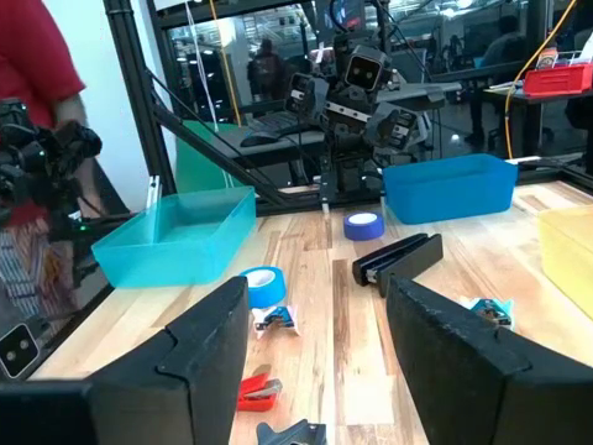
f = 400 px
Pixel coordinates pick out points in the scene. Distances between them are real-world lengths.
<question>Checking: how far is pixel column 115, row 235 from pixel column 120, row 137?</question>
<answer>approximately 312.0 centimeters</answer>
<question>Checking: how far is pixel column 473, row 257 from pixel column 136, row 409?</question>
<answer>approximately 52.3 centimeters</answer>
<question>Checking: how far is pixel column 83, row 313 from pixel column 489, row 124?</question>
<answer>approximately 374.0 centimeters</answer>
<question>What depth would a depth sensor at the camera report for pixel column 489, row 124?</question>
<answer>approximately 353.9 centimeters</answer>
